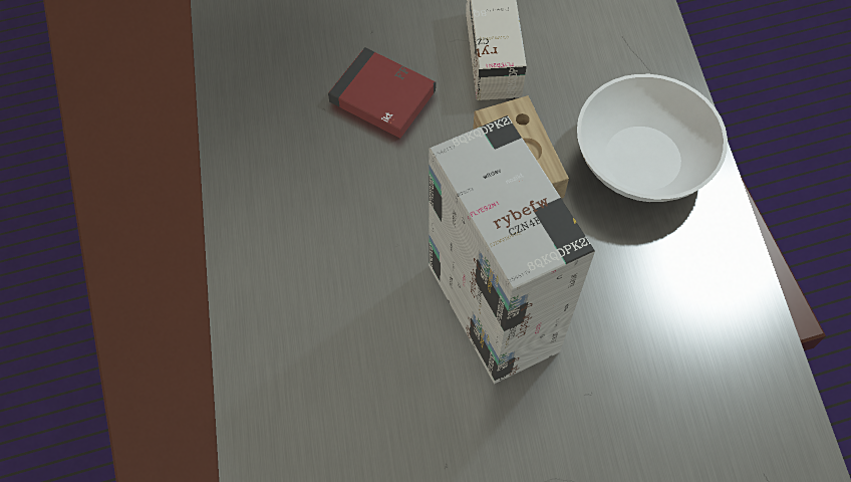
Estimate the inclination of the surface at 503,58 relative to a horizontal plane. about 0°
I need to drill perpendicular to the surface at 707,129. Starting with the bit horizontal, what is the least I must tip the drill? about 27°
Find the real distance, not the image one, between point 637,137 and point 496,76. about 0.124 m
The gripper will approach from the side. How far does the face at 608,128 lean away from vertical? about 50°
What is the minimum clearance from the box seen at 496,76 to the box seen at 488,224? about 0.128 m
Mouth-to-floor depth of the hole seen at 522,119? about 0.011 m
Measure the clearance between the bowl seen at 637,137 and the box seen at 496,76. about 0.054 m
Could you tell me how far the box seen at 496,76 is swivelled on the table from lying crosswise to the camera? about 86°
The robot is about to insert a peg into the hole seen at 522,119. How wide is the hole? about 0.011 m
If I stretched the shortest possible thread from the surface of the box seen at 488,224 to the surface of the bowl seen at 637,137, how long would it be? about 0.084 m
